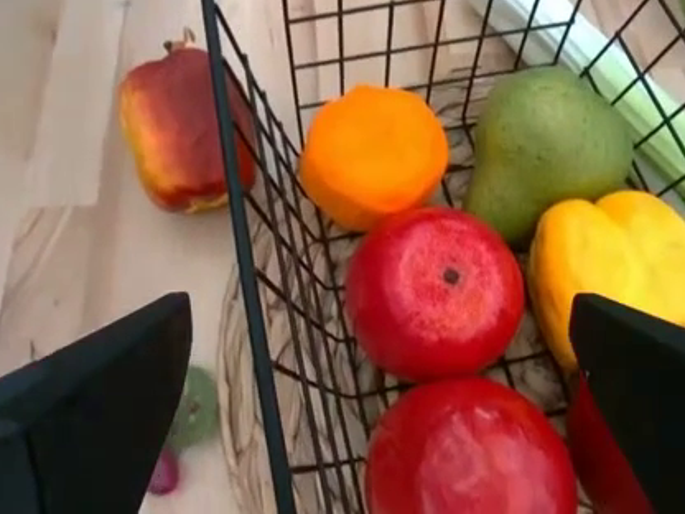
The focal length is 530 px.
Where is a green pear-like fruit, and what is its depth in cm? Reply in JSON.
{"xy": [552, 142], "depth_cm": 25.0}
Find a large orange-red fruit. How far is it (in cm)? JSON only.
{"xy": [168, 117], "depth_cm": 26.7}
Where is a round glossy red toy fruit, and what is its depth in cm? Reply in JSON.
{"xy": [435, 297], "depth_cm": 21.1}
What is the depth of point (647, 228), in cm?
22.9
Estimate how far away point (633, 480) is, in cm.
19.0
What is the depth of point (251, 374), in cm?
26.9
